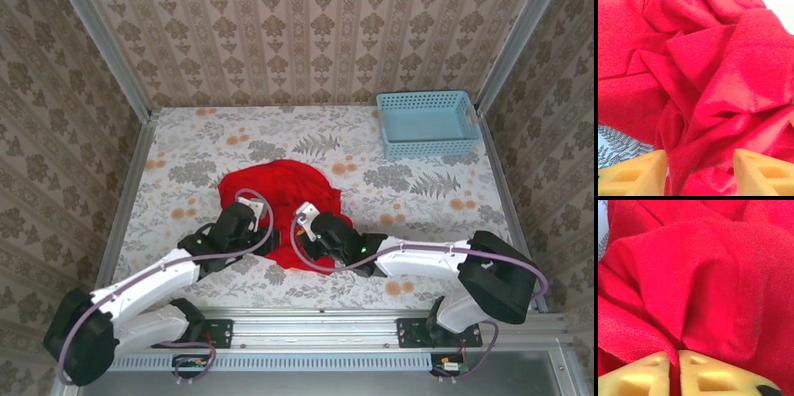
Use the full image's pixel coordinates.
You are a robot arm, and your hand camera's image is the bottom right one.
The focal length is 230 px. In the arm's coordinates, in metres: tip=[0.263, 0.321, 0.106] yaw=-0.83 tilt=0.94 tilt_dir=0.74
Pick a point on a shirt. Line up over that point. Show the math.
Shirt: pixel (729, 268)
Spot straight below the gripper: (674, 378)
Offset right in the picture ≈ 0.024 m
Offset up in the picture ≈ 0.035 m
Picture right, in the arm's axes = (cos(yaw), sin(yaw)) = (cos(-0.83), sin(-0.83)) = (0.675, -0.738)
Picture up, in the arm's axes = (-sin(yaw), cos(yaw)) = (0.738, 0.675)
Move = offset right × picture right + offset up × picture up = 0.024 × (0.675, -0.738) + 0.035 × (0.738, 0.675) = (0.042, 0.006) m
Goal = tip + move = (0.263, 0.321) + (0.042, 0.006) = (0.305, 0.327) m
Length of the move = √(0.042² + 0.006²) = 0.042 m
Lined up already (within 0.02 m)? 0.042 ≥ 0.02, so no
